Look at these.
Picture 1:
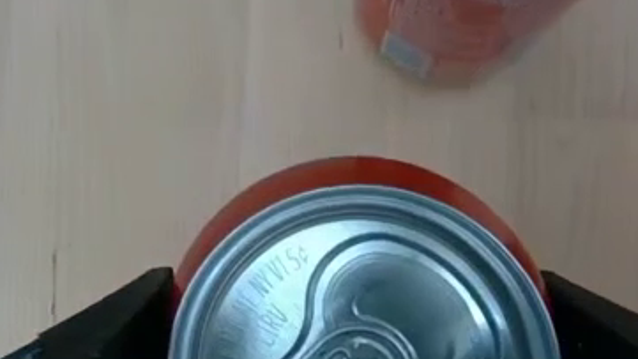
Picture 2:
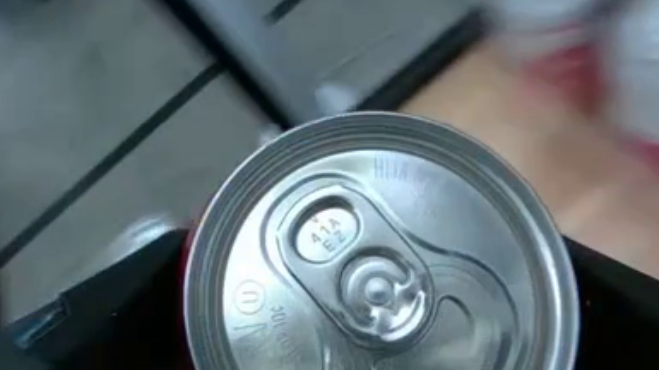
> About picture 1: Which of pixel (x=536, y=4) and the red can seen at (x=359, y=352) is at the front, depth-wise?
red can seen at (x=359, y=352)
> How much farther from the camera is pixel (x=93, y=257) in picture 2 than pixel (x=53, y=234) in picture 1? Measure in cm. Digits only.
145.0
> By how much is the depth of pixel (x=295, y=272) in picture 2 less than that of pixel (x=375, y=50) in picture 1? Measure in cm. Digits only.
12.2
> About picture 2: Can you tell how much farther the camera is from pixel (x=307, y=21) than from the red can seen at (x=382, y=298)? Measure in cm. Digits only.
168.8
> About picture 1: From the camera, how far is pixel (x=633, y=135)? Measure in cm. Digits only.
20.3
